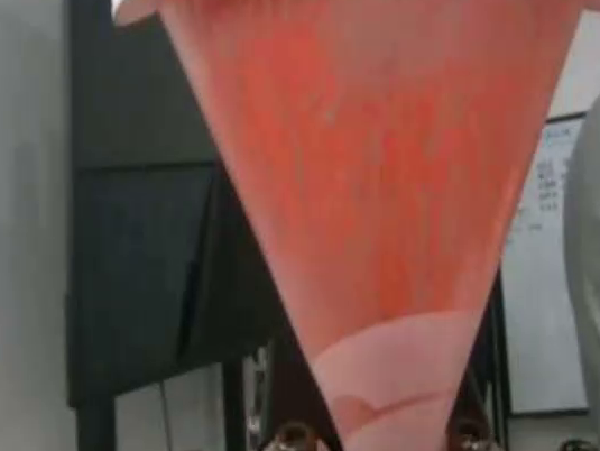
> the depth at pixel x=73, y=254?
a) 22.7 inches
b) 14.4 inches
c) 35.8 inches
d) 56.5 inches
a
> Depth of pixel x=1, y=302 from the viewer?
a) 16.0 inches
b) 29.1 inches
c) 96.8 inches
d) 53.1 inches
b
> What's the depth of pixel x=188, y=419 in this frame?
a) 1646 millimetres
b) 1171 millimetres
b
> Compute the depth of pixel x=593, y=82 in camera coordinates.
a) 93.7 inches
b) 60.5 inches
a
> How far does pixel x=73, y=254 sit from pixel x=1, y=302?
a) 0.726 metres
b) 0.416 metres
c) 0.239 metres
c
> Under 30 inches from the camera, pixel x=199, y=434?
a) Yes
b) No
b
